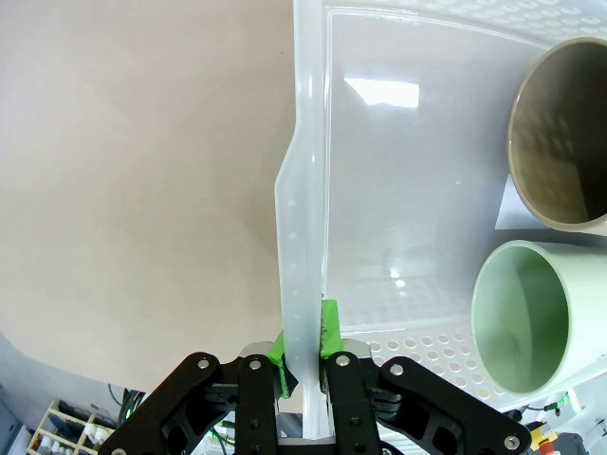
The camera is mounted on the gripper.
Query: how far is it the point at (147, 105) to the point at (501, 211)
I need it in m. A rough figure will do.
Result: 0.23 m
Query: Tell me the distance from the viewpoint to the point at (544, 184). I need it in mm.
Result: 159 mm
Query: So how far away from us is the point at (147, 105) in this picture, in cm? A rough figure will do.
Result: 18 cm
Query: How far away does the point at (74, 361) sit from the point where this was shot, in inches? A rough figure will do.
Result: 13 in
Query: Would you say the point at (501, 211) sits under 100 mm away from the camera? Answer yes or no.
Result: no
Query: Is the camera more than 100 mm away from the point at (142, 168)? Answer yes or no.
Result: yes
